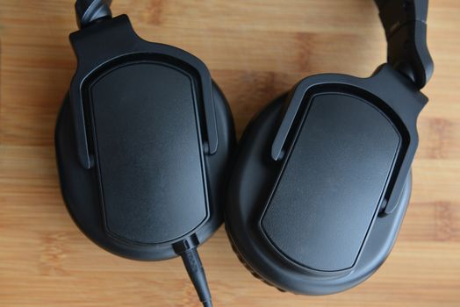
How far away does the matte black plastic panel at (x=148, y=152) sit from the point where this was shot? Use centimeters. 35.2 centimeters.
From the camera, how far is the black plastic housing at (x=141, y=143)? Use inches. 13.9 inches.
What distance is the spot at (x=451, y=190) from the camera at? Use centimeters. 41.2 centimeters.
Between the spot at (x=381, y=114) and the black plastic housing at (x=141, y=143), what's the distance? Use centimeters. 11.5 centimeters.
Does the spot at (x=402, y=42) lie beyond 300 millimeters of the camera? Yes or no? Yes.
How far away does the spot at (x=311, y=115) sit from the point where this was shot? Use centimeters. 35.8 centimeters.
